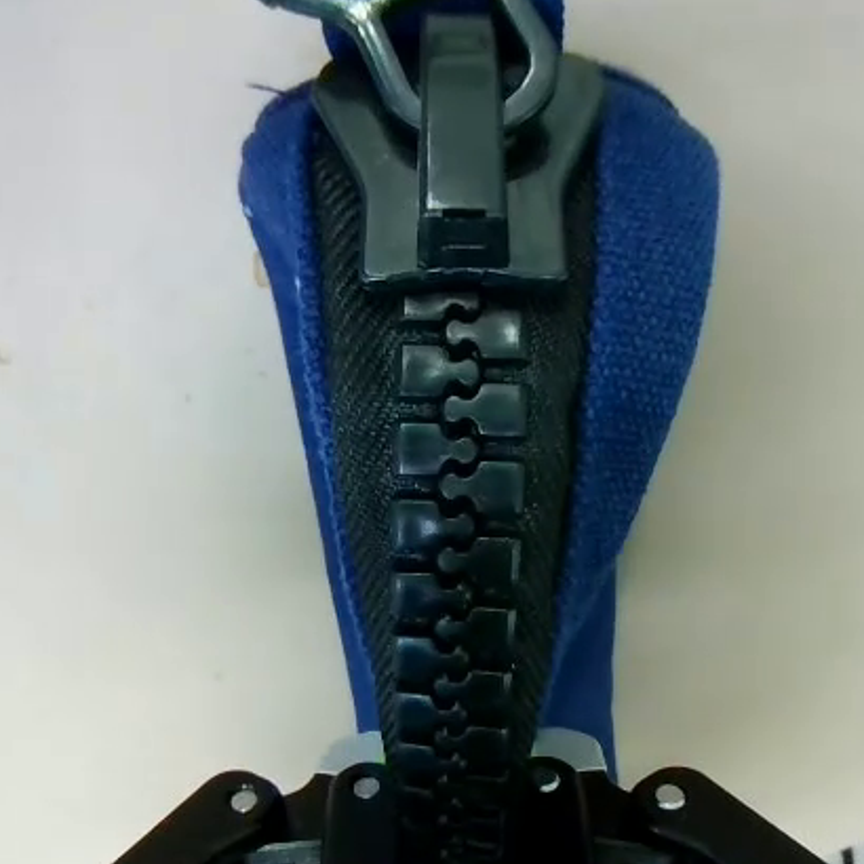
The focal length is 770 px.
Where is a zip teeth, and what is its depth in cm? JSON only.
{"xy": [456, 519], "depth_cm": 7.7}
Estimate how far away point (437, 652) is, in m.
0.082
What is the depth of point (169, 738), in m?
0.245
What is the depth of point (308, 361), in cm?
8.2
